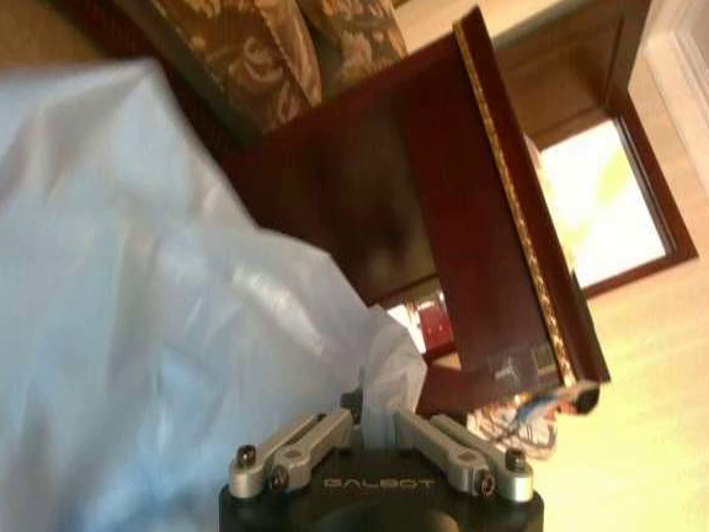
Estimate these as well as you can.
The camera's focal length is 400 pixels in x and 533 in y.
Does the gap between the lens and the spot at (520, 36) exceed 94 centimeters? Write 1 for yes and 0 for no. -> 1
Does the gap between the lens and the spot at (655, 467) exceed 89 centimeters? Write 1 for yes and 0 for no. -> 1
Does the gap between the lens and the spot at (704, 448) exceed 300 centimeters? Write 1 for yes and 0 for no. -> 0
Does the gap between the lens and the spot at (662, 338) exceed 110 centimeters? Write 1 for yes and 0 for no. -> 1
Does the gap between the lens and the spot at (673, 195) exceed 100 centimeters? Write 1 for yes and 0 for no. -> 1
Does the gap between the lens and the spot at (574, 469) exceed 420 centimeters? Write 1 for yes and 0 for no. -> 0
